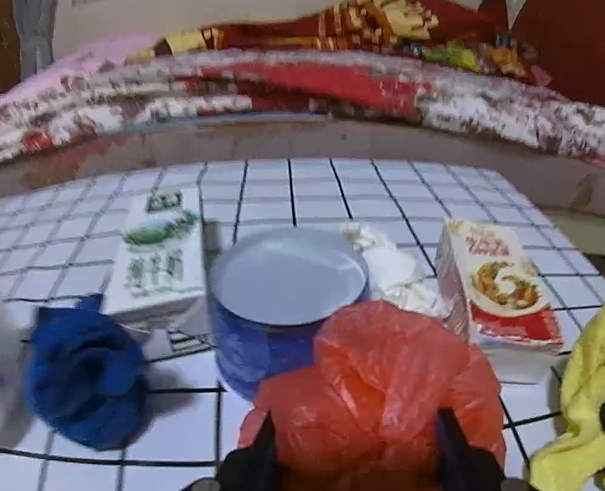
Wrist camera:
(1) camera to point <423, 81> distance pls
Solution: About 19.4 in.
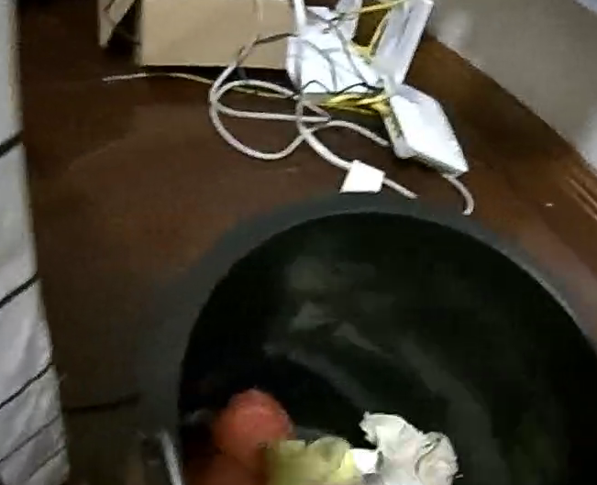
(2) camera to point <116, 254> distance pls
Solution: About 20.0 in.
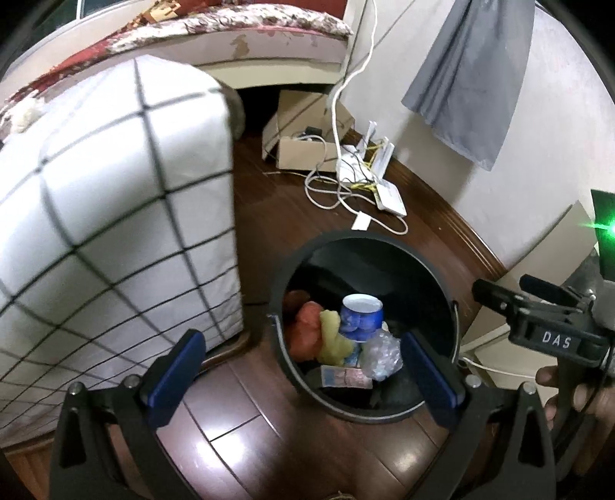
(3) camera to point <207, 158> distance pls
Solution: About 3.2 in.
